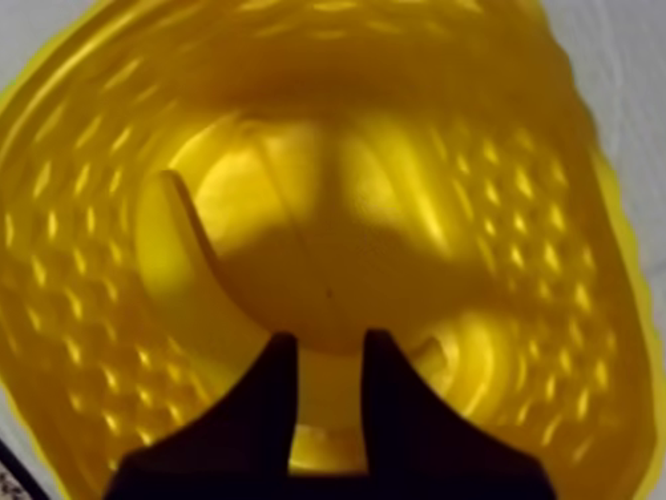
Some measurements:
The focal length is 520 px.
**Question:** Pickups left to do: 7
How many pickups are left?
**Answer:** 7 pickups

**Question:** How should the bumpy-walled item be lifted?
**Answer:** by its rim, keeping it level

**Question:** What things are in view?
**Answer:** yellow basket, curved yellow object, dark gripper fingers

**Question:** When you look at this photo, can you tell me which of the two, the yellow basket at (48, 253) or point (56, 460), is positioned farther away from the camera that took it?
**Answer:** yellow basket at (48, 253)

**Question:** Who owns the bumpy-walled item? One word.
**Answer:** Unknown

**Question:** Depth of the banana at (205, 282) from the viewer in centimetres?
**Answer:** 21.4

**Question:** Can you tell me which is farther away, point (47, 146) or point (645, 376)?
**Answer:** point (47, 146)

